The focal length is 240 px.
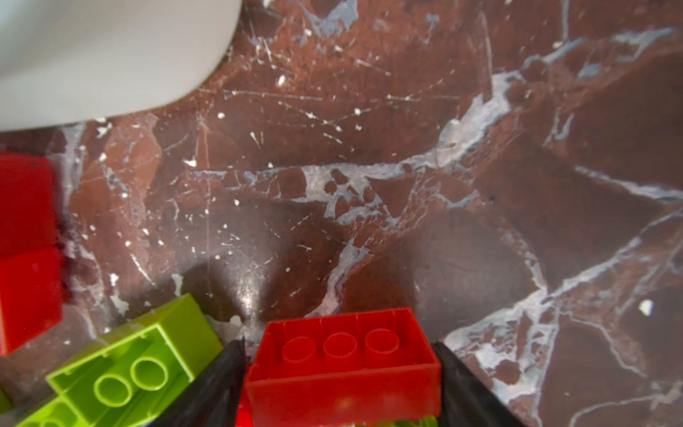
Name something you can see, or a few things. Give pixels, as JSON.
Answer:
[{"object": "red lego", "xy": [343, 365]}]

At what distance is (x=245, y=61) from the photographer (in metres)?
0.087

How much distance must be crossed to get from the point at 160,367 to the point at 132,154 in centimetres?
7.7

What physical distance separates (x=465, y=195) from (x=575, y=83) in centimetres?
5.4

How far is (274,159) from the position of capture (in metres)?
0.094

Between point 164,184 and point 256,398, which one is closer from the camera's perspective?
point 256,398

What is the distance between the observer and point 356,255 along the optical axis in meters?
0.102

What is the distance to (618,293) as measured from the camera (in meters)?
0.107

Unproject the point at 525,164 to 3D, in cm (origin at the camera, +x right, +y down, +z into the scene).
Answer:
(7.7, -1.9, 9.5)

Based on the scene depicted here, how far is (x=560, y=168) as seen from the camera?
0.096m

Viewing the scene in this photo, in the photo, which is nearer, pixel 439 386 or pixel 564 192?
pixel 439 386

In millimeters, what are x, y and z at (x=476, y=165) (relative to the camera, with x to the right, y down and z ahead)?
(57, -18, 95)

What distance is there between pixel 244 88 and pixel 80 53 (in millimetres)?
55

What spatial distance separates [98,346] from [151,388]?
0.084 ft

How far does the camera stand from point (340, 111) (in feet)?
0.298

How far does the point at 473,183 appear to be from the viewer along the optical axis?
0.097 metres

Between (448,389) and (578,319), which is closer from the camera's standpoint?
(448,389)

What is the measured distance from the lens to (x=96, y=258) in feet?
0.333
